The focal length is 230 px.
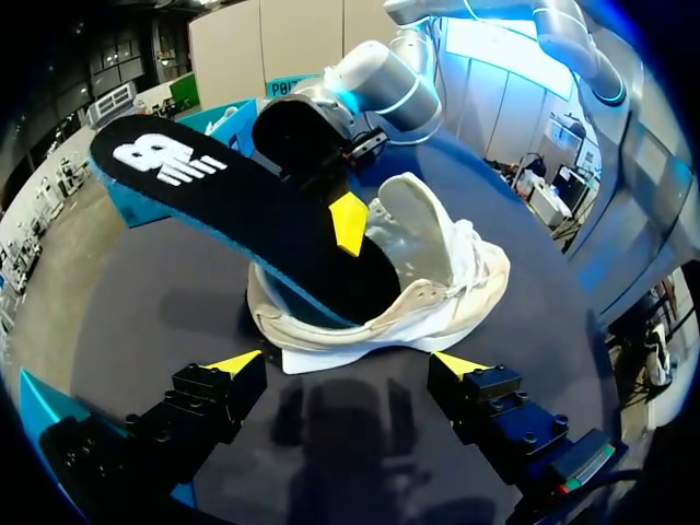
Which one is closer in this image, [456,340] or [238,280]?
[456,340]

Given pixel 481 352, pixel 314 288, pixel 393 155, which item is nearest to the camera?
pixel 314 288

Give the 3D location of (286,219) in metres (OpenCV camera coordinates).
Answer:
(-0.033, -0.026, 0.119)

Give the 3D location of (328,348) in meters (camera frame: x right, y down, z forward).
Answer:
(-0.015, 0.064, 0.175)

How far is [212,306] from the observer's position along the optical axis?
0.253 metres

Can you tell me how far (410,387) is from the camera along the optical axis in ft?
0.663

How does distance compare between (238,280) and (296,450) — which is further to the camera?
(238,280)

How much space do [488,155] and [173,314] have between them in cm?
293.9

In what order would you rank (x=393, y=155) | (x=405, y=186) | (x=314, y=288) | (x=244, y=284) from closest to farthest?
(x=314, y=288) < (x=405, y=186) < (x=244, y=284) < (x=393, y=155)

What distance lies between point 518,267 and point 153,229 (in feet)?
2.246

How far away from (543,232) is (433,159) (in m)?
0.318

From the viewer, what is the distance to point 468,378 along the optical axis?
72 millimetres

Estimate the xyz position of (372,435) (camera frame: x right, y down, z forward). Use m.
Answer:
(0.023, 0.156, 0.173)

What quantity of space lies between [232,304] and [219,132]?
0.301 metres

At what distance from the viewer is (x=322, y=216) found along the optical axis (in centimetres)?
14.6

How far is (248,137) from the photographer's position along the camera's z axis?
47.2 centimetres

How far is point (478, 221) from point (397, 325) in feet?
0.998

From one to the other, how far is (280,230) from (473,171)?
0.560 meters

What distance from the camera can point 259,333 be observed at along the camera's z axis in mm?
236

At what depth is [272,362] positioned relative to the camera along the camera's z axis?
0.216 m

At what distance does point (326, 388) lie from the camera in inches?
7.97

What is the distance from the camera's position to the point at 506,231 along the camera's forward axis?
1.148 feet

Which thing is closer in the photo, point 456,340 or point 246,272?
point 456,340
